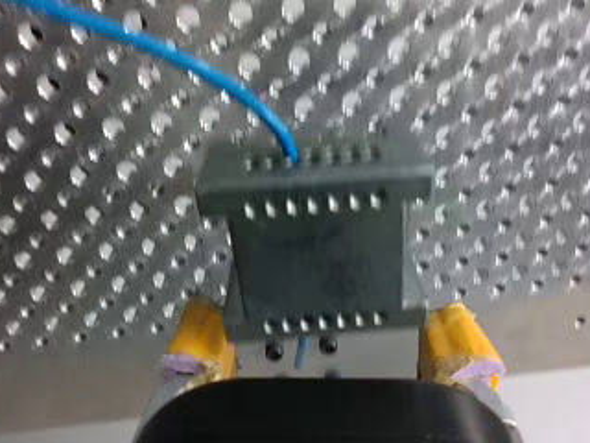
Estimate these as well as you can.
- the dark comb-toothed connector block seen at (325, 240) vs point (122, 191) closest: the dark comb-toothed connector block seen at (325, 240)
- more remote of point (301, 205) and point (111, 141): point (111, 141)
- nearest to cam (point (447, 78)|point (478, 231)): point (447, 78)
